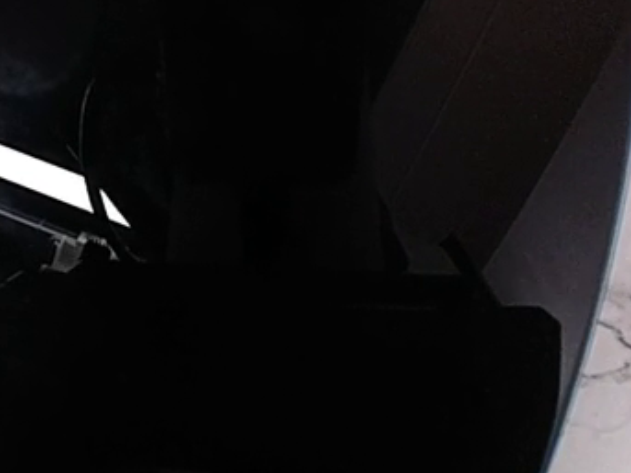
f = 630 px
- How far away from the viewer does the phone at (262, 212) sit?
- 2.4 inches
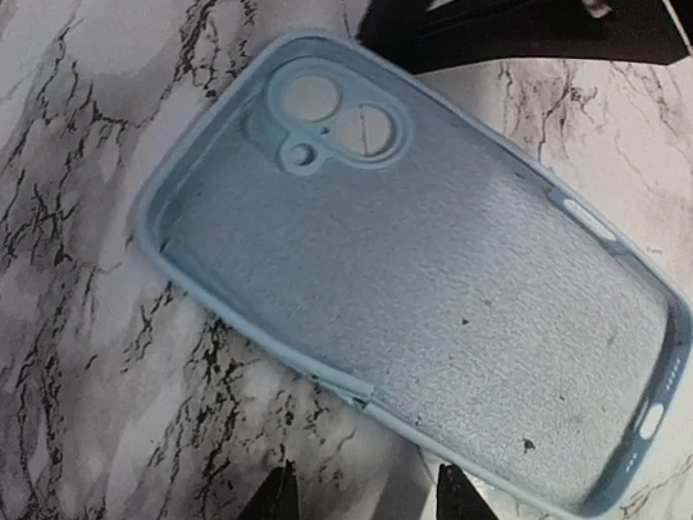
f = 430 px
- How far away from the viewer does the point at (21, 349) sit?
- 3.7 inches
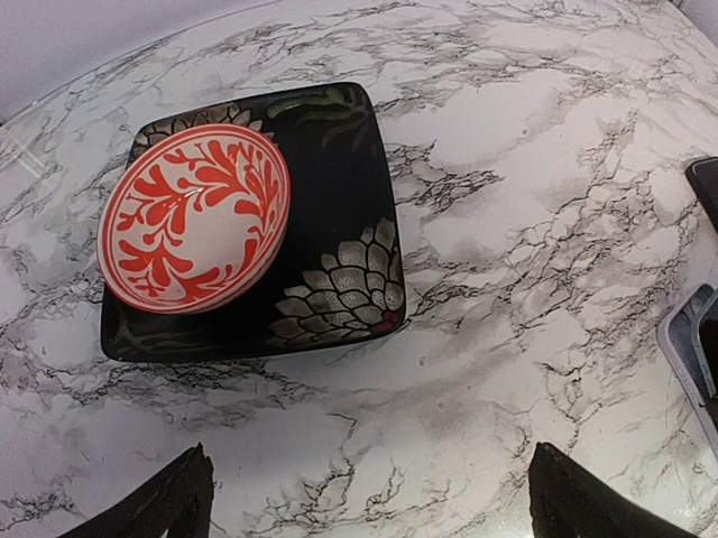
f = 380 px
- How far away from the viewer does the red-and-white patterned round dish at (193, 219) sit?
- 8.8 inches
